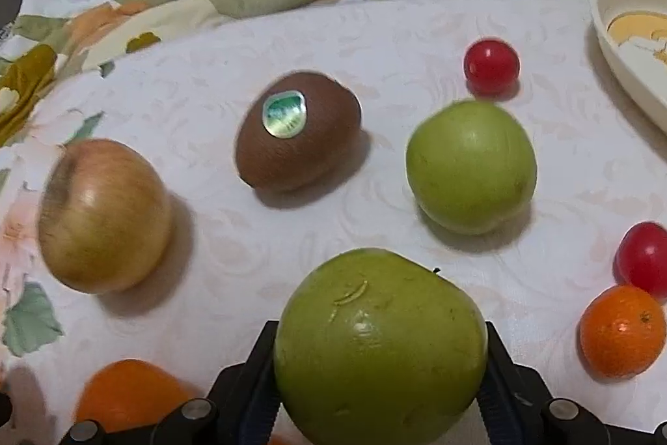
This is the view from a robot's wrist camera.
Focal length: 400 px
Tallying items from right to left across the image, does the red-yellow apple at 106,217 get tallied before the kiwi at 298,142? Format: JSON
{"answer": "no"}
If the kiwi at 298,142 were pushed straight away from the red-yellow apple at 106,217, which way would it move from the camera's view, right or left? Format: JSON
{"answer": "right"}
